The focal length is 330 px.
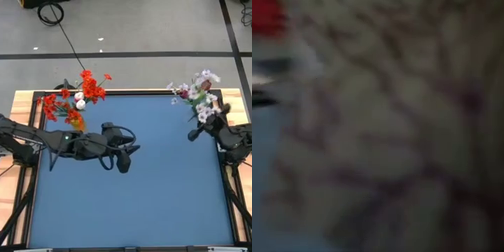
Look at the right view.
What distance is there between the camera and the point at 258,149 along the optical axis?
2.094 ft

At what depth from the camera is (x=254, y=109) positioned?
0.764 meters

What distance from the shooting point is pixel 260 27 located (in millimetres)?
386

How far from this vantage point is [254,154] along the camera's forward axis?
62.1 cm
